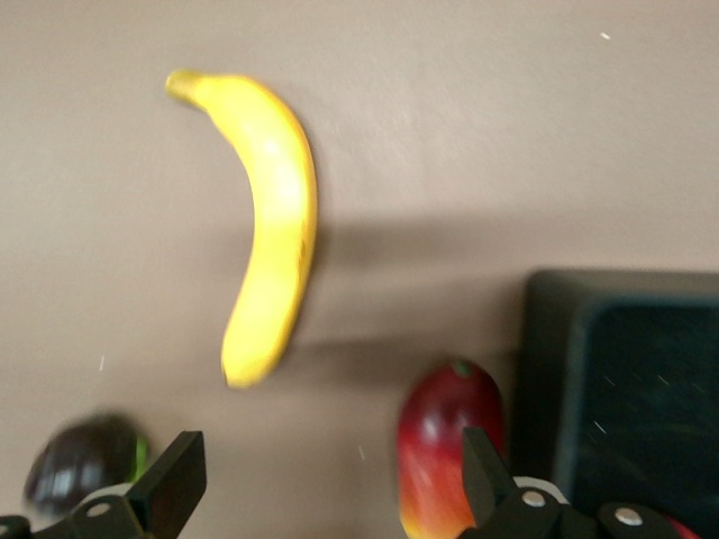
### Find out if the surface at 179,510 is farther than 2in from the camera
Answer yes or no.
yes

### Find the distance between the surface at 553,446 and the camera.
Depth: 7.7in.

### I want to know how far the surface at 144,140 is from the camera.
About 10.5in from the camera.

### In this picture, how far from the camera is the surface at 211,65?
The surface at 211,65 sits about 10.0in away.

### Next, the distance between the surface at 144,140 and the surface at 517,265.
It's about 9.5in.

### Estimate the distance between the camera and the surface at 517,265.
Looks like 10.6in.

